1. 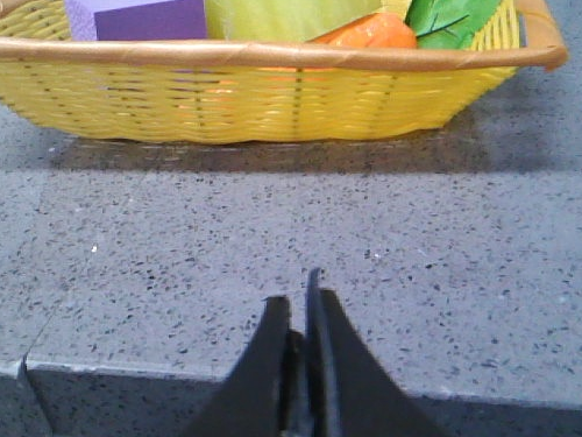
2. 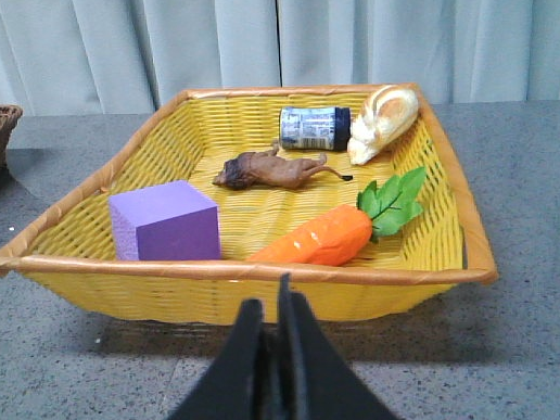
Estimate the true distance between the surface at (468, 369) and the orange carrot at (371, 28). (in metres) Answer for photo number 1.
I'd say 0.20 meters.
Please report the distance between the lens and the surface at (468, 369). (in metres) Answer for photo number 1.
Somewhere near 0.18 meters.
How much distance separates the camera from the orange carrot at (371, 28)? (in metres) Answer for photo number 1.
Close to 0.31 meters.
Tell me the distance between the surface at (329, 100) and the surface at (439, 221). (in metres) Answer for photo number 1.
Just about 0.08 meters.
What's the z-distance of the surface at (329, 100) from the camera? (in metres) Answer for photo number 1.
The depth is 0.27 meters.
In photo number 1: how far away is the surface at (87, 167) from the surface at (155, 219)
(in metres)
Straight line: 0.07 meters.
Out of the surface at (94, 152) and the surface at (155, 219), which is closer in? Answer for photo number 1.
It looks like the surface at (155, 219) is nearer.
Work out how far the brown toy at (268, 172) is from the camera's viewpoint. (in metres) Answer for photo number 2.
I'd estimate 0.53 meters.
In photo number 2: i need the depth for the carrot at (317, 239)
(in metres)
0.37 meters or so.
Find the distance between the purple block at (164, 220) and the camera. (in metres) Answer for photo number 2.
About 0.33 meters from the camera.
